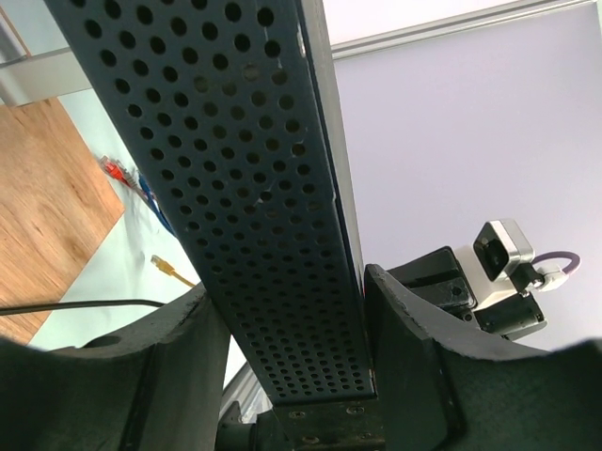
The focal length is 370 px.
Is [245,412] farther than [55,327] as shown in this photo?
Yes

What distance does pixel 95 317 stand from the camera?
1.334ft

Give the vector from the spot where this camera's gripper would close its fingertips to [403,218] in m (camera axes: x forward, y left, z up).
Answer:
(0.755, -0.248, 0.042)

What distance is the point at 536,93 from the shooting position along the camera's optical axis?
2.752 ft

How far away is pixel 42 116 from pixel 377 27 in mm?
747

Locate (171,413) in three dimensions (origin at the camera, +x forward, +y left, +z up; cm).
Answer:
(7.9, 2.9, -4.0)

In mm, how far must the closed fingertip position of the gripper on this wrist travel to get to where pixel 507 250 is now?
222

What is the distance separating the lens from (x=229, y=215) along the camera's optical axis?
8.7cm

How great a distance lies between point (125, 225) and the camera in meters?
0.489

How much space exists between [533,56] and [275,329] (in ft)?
3.263

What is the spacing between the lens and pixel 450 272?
0.323 metres

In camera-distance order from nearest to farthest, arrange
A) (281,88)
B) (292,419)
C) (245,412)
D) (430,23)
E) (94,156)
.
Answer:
1. (281,88)
2. (292,419)
3. (94,156)
4. (245,412)
5. (430,23)

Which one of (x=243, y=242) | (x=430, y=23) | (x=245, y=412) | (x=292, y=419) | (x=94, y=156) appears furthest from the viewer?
(x=430, y=23)

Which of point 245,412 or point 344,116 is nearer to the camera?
point 245,412

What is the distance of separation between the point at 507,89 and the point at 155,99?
974mm

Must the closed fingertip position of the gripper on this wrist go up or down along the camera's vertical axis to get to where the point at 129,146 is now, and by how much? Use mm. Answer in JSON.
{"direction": "up", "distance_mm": 35}

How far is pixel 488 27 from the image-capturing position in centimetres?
84.6

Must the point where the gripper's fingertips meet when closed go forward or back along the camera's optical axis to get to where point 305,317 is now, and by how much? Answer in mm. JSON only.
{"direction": "back", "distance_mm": 39}

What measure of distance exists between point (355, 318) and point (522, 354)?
0.054 metres

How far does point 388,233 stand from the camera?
2.996ft

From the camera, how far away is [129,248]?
48.8 cm

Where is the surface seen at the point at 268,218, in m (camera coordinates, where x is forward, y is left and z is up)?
(0.087, 0.008, 0.002)

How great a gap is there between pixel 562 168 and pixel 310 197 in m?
0.972

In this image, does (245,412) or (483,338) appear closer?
(483,338)

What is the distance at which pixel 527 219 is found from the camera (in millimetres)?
861

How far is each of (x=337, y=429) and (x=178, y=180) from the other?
12.7 cm

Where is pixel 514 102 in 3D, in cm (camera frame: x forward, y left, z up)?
(84.8, -49.1, 29.2)
